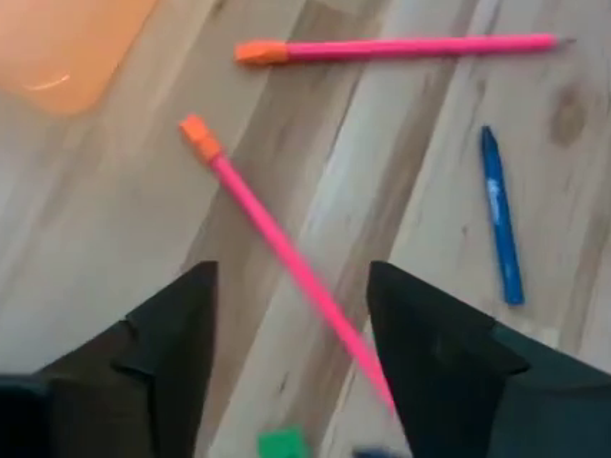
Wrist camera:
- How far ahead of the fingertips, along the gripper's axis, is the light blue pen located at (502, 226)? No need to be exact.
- Roughly 0.11m ahead of the tips.
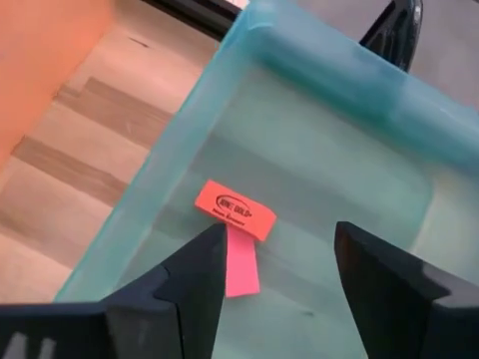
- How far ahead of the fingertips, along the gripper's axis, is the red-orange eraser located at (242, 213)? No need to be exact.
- Roughly 0.09m ahead of the tips.
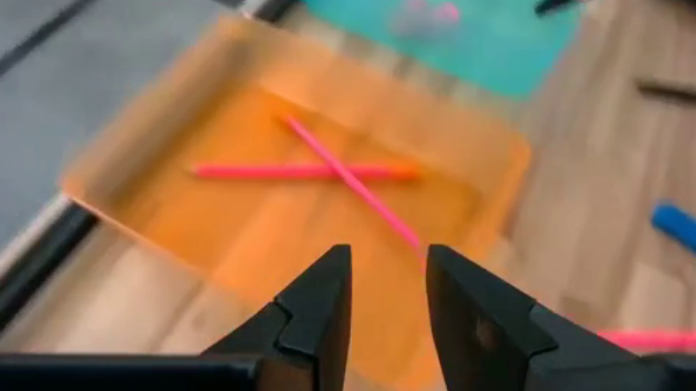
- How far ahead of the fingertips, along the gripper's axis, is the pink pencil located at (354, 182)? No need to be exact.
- Roughly 0.23m ahead of the tips.
